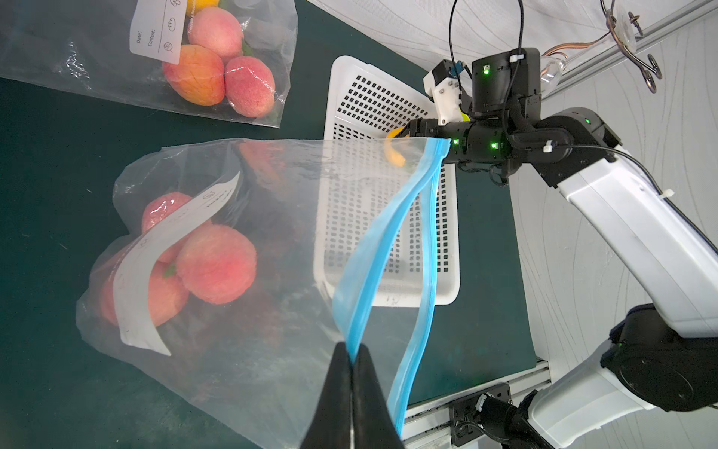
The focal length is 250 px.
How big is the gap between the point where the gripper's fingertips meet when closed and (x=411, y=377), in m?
0.07

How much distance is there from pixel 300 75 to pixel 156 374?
1.531ft

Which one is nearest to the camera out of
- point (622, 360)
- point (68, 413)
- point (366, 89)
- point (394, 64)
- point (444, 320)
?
point (68, 413)

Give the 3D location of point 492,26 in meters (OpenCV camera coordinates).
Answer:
(0.318, -0.414, 0.581)

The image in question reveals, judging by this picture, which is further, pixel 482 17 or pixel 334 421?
pixel 482 17

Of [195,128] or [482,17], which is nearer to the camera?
[195,128]

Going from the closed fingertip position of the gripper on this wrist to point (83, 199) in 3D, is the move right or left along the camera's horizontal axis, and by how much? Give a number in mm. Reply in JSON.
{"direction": "left", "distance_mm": 304}

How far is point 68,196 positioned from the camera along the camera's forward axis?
275mm

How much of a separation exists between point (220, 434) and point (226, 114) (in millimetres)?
389

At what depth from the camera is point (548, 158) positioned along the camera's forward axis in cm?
26.7

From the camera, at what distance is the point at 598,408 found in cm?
31.3

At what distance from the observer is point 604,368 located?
0.30m

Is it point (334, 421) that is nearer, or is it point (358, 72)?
point (334, 421)

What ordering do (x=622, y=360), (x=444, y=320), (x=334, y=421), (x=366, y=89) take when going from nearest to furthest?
(x=334, y=421) → (x=622, y=360) → (x=366, y=89) → (x=444, y=320)

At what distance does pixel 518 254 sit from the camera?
73.6 cm

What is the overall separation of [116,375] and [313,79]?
19.22 inches

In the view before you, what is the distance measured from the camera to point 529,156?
27.8cm

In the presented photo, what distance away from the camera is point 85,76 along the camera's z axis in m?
0.29

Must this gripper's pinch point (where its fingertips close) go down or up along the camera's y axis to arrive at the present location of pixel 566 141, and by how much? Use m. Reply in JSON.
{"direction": "up", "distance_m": 0.122}

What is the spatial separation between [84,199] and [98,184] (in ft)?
0.07

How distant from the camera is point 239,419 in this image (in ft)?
1.03

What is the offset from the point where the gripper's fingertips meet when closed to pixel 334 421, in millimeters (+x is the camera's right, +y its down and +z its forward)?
(-5, -4, -34)

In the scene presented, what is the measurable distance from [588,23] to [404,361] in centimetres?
81.8

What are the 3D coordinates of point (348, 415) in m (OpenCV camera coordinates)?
(-0.002, 0.048, 0.064)

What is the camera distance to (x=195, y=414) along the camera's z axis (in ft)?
0.98

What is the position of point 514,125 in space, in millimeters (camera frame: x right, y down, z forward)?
(182, -98, 287)

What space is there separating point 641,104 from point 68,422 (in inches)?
44.57
